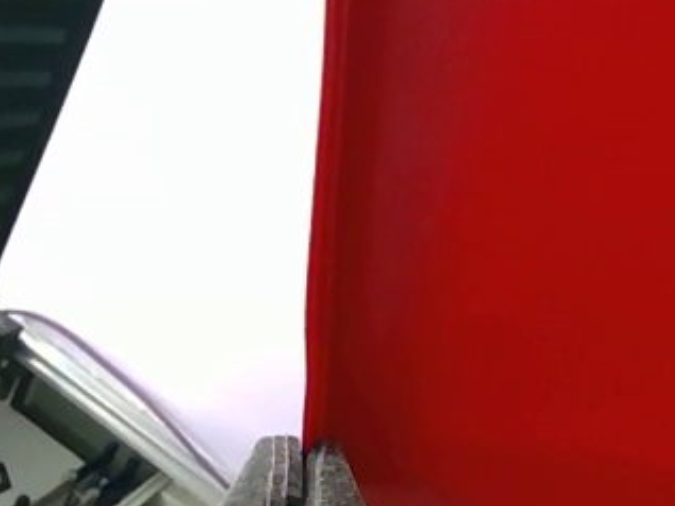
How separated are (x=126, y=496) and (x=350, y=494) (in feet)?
12.465

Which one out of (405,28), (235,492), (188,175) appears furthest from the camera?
(188,175)

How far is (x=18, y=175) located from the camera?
4043mm

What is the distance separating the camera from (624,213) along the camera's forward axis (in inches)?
5.92

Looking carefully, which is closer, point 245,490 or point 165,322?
point 245,490

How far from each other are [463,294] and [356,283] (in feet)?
0.065

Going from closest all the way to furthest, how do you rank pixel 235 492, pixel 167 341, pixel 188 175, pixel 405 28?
pixel 235 492 < pixel 405 28 < pixel 188 175 < pixel 167 341

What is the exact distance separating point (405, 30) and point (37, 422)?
14.605 ft

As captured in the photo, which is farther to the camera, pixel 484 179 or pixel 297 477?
pixel 484 179

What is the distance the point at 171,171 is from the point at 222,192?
70 mm

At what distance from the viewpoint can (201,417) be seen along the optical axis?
1016 mm

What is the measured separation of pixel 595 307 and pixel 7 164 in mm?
4108

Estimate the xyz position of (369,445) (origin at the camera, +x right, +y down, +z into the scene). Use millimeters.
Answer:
(6, 36, 152)

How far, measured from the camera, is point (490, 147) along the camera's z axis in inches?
5.72

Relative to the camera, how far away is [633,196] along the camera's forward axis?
0.150m

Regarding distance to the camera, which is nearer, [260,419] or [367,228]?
[367,228]

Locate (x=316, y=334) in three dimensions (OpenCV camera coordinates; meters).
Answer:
(-0.004, 0.015, 0.146)

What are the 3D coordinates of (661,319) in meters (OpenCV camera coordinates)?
(0.061, 0.013, 0.155)

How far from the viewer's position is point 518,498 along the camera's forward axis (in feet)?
0.530

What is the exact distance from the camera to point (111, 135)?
98.5 centimetres

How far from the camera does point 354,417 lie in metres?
0.151

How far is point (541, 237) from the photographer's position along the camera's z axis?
0.493ft
